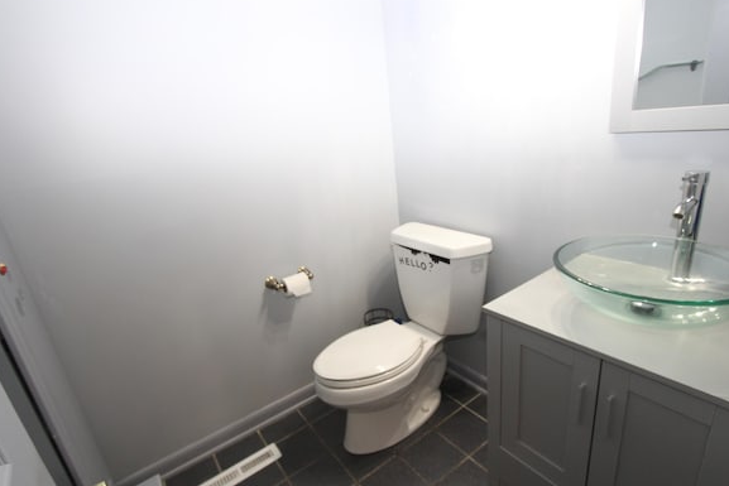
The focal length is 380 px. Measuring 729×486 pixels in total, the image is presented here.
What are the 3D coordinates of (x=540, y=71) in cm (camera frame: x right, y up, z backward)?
(57, 55, -123)

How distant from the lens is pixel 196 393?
1642mm

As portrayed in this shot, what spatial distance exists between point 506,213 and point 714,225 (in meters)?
0.62

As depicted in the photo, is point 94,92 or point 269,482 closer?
point 94,92

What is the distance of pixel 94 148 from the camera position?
50.4 inches

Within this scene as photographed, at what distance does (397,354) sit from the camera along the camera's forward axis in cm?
149

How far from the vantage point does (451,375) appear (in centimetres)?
199

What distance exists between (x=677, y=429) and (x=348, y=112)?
155 centimetres

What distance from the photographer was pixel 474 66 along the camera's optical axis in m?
1.41

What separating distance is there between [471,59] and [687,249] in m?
0.93

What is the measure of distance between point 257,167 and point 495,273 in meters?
1.07

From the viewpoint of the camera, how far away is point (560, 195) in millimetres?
1289

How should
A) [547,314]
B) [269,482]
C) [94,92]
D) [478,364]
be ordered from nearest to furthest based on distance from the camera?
[547,314] < [94,92] < [269,482] < [478,364]

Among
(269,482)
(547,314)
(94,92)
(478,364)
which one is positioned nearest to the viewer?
(547,314)

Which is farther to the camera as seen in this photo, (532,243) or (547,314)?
(532,243)

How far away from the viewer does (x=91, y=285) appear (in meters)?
1.36

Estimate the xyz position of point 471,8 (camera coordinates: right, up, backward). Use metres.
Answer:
(0.38, 0.83, -1.36)

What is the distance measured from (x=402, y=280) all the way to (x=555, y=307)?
781mm

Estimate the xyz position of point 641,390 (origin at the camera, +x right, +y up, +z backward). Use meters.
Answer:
(0.59, -0.31, -0.79)

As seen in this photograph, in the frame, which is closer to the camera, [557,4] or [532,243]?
[557,4]

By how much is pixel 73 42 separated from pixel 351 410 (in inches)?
61.0

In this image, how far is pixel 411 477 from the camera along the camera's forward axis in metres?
1.48

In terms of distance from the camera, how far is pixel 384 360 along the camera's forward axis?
1.46 metres
